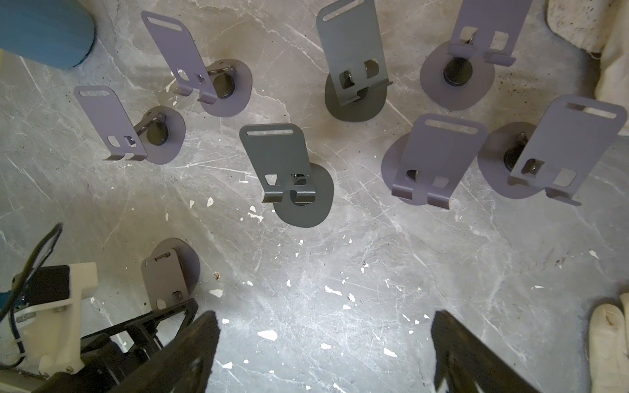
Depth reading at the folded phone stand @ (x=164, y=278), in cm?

29.3 cm.

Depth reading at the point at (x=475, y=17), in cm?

21.6 cm.

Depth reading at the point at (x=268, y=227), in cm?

30.6 cm.

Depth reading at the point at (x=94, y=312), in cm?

33.6 cm.

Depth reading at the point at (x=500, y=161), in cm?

27.0 cm.

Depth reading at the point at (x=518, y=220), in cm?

26.2 cm.

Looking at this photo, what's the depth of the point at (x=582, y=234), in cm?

25.1 cm.

